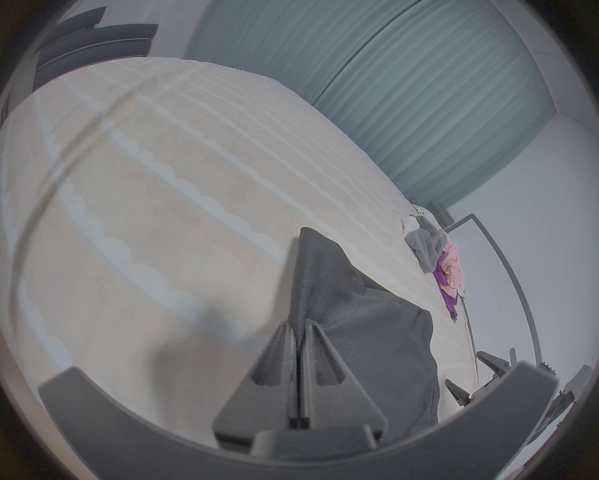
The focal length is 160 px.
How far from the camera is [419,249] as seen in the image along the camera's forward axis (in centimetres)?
41.7

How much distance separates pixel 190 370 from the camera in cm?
6.5

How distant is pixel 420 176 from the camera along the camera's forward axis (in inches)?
50.61

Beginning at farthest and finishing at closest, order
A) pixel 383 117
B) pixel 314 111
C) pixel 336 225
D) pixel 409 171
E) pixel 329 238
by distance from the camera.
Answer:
1. pixel 409 171
2. pixel 383 117
3. pixel 314 111
4. pixel 336 225
5. pixel 329 238

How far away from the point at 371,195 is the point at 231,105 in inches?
16.51

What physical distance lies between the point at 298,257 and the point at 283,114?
1.458ft

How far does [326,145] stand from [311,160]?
0.204m

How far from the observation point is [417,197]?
1.451 metres

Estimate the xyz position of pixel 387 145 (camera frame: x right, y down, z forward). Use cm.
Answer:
(78.6, -84.4, 119.9)

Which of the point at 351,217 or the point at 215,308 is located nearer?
the point at 215,308

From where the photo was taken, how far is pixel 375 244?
28.3 cm

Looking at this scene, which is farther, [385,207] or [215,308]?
[385,207]

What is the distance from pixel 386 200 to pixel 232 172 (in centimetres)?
55.9

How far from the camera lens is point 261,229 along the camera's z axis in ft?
0.491

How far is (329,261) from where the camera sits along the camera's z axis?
0.519ft

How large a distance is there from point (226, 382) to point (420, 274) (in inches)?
19.48

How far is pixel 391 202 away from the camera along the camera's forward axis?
587 millimetres

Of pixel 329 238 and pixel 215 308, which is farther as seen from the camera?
pixel 329 238

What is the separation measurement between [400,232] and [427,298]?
0.673 ft

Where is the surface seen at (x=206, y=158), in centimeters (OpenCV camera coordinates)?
(-10.0, -8.8, 15.0)

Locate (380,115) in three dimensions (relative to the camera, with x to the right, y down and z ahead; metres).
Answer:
(0.677, -1.042, 1.053)

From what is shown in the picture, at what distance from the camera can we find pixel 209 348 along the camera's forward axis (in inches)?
3.09

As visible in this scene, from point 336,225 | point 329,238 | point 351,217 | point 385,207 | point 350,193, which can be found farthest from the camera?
point 385,207
